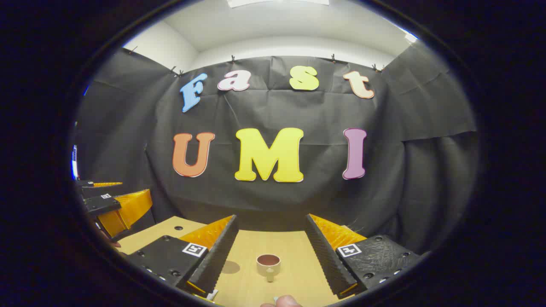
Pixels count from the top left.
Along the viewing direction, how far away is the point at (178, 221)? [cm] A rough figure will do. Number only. 61
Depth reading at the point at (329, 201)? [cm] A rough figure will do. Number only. 66
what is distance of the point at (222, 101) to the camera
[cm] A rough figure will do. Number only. 75
